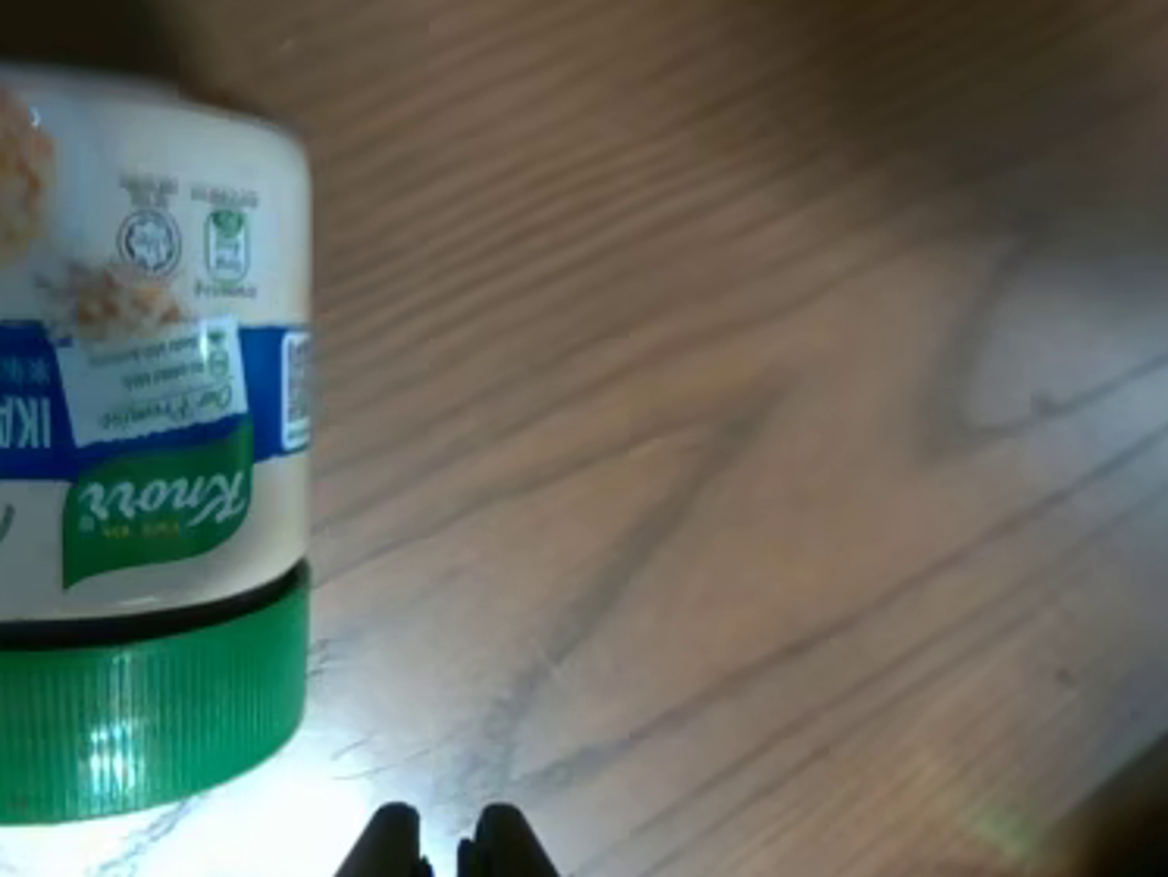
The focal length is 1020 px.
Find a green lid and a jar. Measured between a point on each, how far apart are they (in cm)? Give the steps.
Green lid: pixel (1, 737), depth ≈ 11.4 cm
Jar: pixel (36, 223), depth ≈ 10.5 cm
Offset in the image plane ≈ 5.6 cm
Depth offset = 11.4 - 10.5 = 0.9 cm
Distance = sqrt(offset in the image plane^2 + depth offset^2) = sqrt(5.6^2 + 0.9^2) = 5.7 cm
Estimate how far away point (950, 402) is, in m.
0.244
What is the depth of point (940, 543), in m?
0.252
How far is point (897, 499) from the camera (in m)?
0.244
